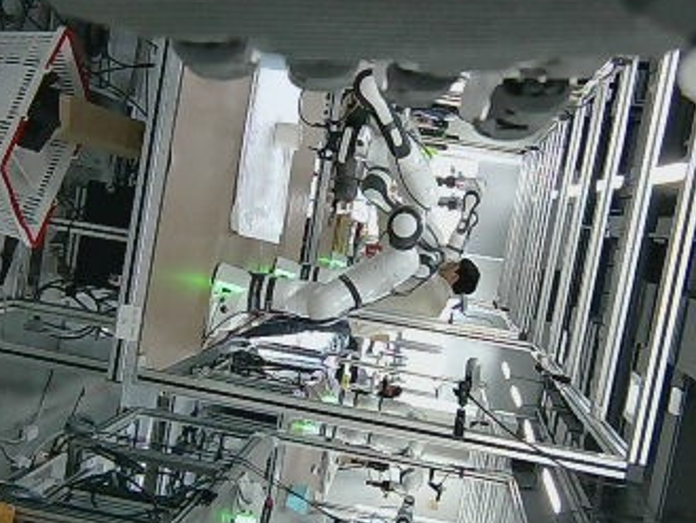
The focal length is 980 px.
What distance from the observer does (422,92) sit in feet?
0.717

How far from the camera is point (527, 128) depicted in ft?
0.702

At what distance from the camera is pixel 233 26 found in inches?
4.50

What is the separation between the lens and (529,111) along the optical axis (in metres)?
0.201

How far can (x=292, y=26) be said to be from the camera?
11.2 cm
